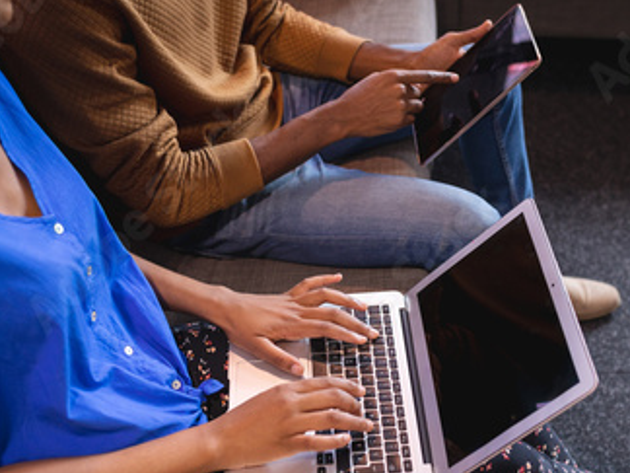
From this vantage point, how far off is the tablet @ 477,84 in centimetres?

154 cm

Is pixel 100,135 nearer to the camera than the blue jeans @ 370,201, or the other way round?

pixel 100,135

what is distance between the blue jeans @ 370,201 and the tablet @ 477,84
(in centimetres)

24 cm

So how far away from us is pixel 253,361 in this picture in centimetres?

135 cm

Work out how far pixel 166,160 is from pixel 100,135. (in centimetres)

10 cm

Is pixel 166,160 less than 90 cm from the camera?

no

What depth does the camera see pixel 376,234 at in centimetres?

154 cm

